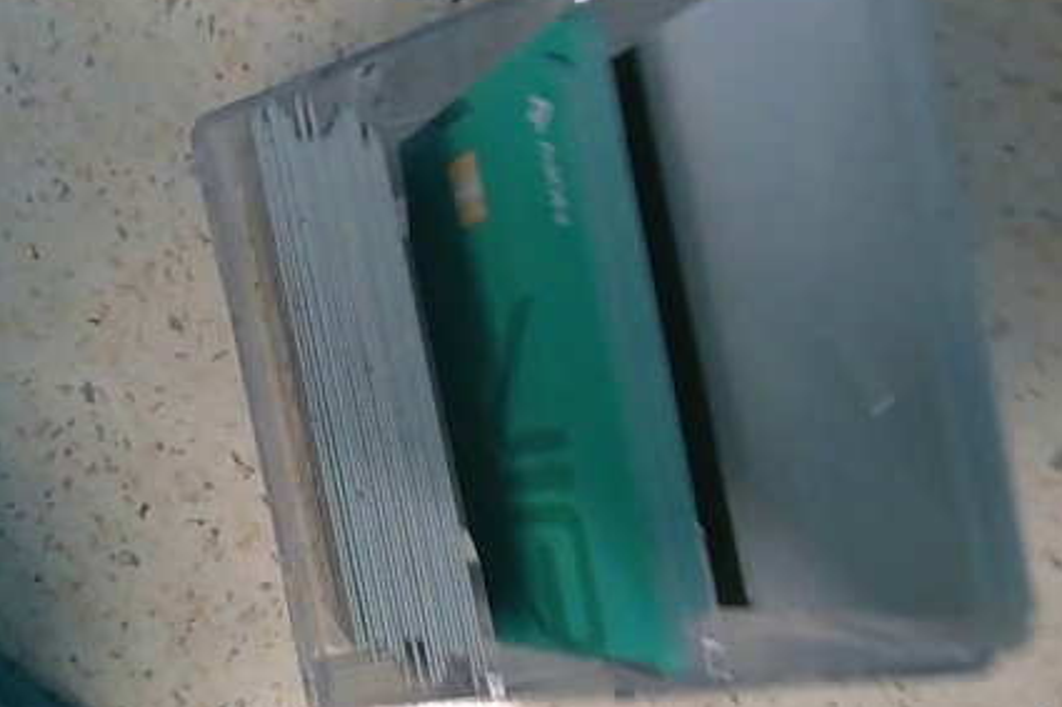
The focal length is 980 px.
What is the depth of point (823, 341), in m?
0.123
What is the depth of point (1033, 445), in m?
0.175
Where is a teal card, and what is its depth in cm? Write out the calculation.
Location: (558, 363)
Opposite edges: (492, 70), (610, 660)
Apparent span = √((610 - 492)² + (660 - 70)²) = 602 px
True span ≈ 9.0 cm
Depth = focal length × true span / apparent span = 980 × 9.0 / 602 = 14.7 cm
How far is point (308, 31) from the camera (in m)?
0.203
